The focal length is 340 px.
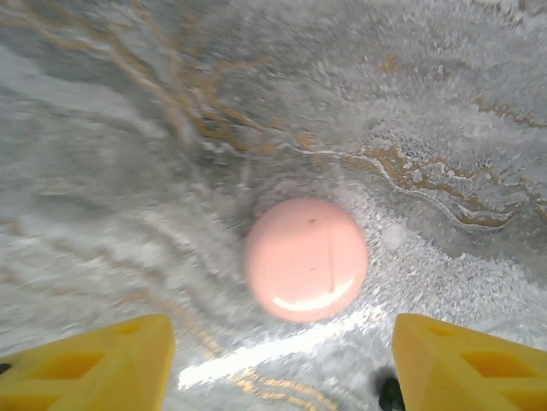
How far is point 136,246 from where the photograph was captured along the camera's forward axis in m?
0.134

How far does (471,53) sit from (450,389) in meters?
0.141

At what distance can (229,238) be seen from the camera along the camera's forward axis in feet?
0.461

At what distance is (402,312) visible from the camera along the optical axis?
6.40 inches

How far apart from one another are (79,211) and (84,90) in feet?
0.149

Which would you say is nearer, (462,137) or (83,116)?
(83,116)

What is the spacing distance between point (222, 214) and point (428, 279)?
4.11 inches

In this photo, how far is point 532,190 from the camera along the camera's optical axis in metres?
0.163

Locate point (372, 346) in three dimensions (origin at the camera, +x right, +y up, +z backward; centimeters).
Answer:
(4.9, -6.9, -16.3)

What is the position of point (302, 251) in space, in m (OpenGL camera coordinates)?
(0.011, -0.017, -0.124)

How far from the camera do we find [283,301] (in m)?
0.125

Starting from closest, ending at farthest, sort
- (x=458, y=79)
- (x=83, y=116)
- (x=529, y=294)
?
(x=83, y=116) → (x=458, y=79) → (x=529, y=294)

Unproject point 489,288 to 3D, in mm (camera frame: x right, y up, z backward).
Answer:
(111, -42, -169)

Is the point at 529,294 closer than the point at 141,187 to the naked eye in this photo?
No

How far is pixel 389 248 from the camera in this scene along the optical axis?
0.155 metres

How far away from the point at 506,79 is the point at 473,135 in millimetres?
28

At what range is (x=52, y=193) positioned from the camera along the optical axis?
12.5 cm

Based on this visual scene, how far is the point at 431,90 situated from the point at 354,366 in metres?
0.133

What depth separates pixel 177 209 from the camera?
13.5cm

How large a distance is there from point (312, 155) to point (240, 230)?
0.143ft

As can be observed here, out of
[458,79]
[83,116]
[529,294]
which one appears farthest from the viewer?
[529,294]

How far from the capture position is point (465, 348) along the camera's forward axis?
6.8cm

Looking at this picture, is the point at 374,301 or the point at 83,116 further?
the point at 374,301
